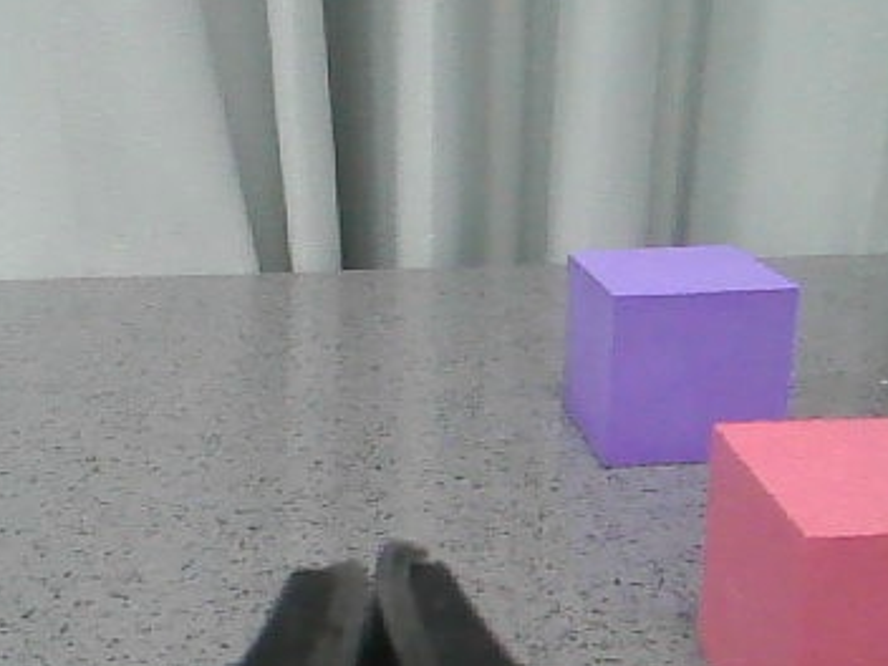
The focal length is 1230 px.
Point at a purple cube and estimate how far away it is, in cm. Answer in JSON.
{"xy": [679, 351], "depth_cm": 39.9}
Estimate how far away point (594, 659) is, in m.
0.302
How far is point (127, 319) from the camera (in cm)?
58.8
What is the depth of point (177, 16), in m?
0.622
